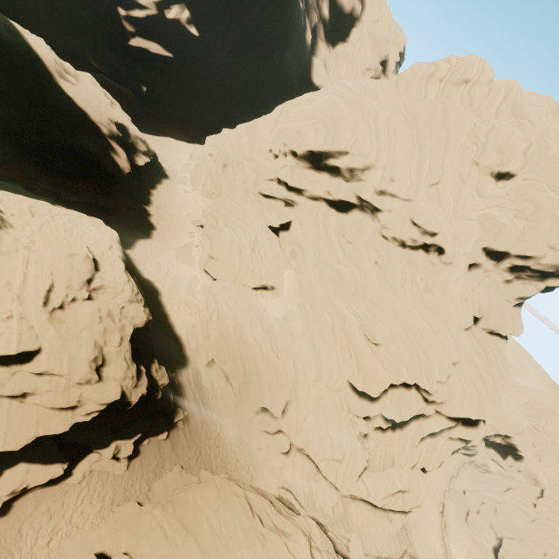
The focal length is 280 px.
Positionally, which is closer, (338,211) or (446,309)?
(446,309)

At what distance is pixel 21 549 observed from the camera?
42.8 feet

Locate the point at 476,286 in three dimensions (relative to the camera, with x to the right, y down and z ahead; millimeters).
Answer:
(23497, 886, 33344)

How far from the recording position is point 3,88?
2420 cm

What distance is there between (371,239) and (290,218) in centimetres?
1063

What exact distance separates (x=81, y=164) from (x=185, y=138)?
3855 centimetres

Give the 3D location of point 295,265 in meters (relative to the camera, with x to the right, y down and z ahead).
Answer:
(1.99, -1.67, 34.41)

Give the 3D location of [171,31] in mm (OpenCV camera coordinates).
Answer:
(-19707, -45398, 51062)

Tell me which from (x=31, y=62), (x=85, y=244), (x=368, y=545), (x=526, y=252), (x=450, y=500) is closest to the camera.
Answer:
(x=85, y=244)

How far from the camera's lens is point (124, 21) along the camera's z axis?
46.6 m

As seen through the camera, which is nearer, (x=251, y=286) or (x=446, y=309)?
(x=251, y=286)

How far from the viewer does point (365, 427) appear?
2838 centimetres

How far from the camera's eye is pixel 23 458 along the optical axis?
46.1 ft

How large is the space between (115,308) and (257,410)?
1449 centimetres

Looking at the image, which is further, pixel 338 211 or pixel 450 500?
pixel 450 500

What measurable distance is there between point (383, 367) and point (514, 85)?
3825cm

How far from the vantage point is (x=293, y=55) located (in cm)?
6712

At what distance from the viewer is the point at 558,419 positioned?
62.2 m

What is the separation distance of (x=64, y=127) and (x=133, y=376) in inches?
998

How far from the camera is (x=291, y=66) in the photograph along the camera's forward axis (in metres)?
66.5

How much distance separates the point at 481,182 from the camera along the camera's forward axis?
113 ft

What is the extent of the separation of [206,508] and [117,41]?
216 ft

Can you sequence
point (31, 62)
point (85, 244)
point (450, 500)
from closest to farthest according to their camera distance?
point (85, 244) → point (31, 62) → point (450, 500)
